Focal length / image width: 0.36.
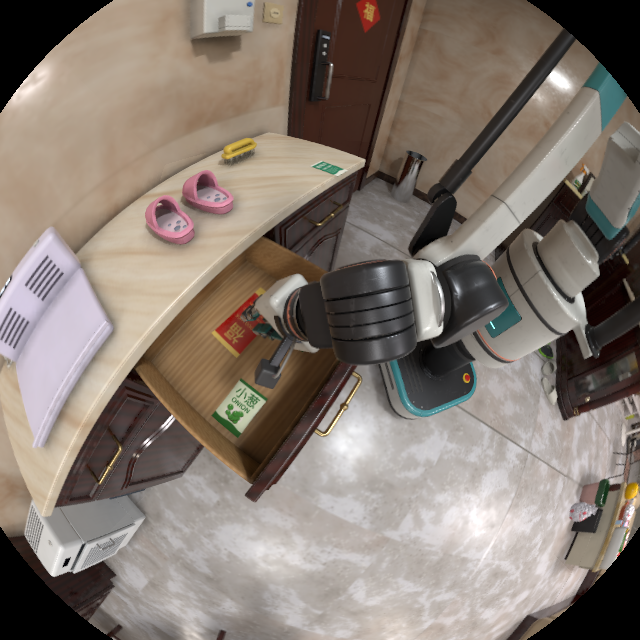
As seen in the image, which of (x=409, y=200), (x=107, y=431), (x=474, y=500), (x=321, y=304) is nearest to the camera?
(x=321, y=304)

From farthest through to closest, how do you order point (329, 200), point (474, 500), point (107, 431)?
point (474, 500) > point (329, 200) > point (107, 431)

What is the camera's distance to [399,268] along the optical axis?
15.2cm

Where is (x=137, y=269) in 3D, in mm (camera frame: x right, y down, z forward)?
(-331, -92, 317)

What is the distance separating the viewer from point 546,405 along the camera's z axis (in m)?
1.081

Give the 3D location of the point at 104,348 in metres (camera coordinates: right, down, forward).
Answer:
(-0.340, 0.045, 0.247)

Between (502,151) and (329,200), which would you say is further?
(502,151)

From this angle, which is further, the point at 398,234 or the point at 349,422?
the point at 398,234

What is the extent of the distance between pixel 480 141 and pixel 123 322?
49.7cm

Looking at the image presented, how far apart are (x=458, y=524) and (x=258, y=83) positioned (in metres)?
2.160

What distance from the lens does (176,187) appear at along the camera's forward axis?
1.444 ft

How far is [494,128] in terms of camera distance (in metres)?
0.101

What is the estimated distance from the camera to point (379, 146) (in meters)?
1.618

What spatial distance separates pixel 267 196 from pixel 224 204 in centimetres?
10.2

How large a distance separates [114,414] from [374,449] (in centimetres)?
101.2

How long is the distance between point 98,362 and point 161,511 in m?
1.051

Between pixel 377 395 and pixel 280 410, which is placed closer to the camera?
pixel 280 410

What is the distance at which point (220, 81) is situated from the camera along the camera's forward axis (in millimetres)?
358

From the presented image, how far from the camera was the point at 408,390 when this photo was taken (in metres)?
0.881

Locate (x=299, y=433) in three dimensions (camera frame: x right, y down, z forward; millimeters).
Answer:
(-26, 146, 269)

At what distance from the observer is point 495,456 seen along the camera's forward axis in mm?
919

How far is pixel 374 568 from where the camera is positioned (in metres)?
0.622

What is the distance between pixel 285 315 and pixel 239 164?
1.737 feet
